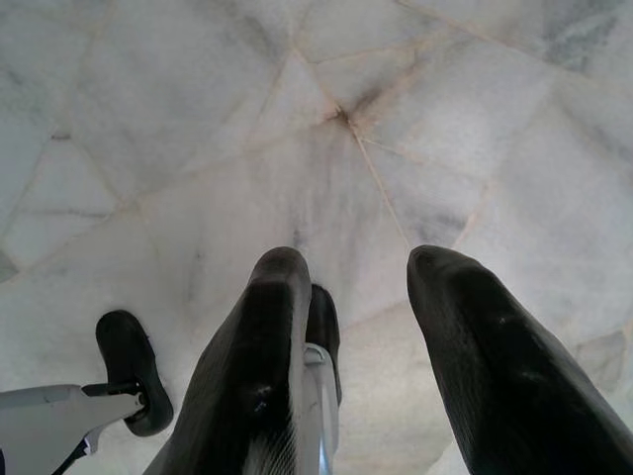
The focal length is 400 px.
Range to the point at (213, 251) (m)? 0.652 m
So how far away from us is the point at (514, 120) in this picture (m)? 0.660 m
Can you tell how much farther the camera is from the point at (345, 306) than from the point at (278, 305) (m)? 0.572 m
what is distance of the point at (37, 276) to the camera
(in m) 0.657 m
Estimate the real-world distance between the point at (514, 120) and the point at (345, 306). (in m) 0.418 m
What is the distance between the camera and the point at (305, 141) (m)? 0.657 m
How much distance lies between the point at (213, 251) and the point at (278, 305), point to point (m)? 0.606 m
